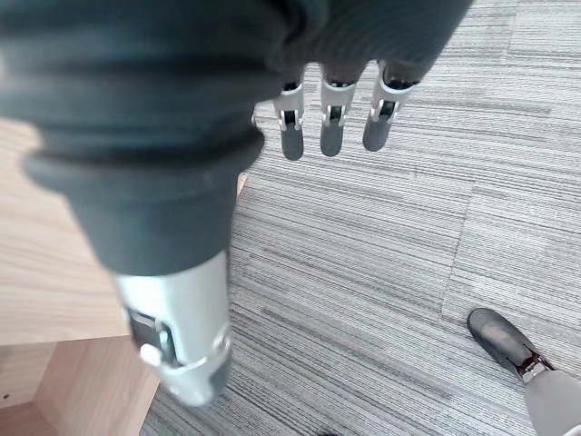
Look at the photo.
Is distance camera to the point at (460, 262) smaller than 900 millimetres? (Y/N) Y
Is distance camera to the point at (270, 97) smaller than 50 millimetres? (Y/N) N
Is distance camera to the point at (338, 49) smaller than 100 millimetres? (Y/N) Y
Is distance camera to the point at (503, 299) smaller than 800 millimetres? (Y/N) Y
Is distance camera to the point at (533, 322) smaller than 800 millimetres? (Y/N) Y
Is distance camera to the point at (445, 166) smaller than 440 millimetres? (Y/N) N
